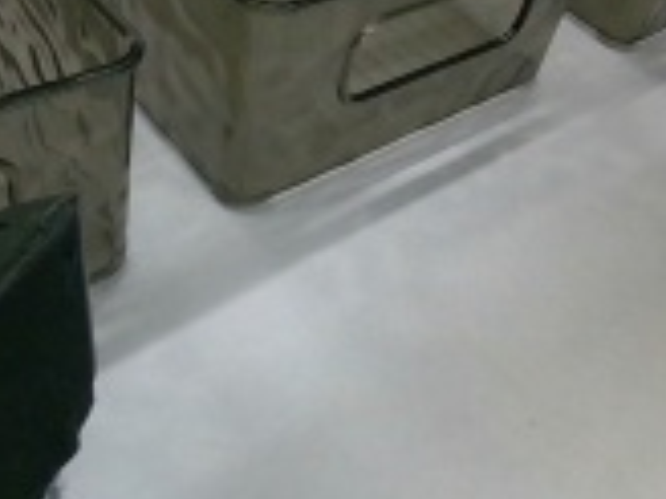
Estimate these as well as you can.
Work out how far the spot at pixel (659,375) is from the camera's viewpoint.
About 25.9 cm.
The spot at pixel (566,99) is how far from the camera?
The spot at pixel (566,99) sits about 34.1 cm away.
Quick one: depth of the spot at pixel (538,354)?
Around 25.7 cm.
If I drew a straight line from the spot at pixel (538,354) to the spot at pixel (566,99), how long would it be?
Best guess: 12.7 cm.
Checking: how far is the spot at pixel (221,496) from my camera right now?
It's about 21.4 cm away.
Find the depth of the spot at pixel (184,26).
Somewhere near 24.9 cm.
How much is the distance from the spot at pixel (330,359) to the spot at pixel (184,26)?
~10.2 cm
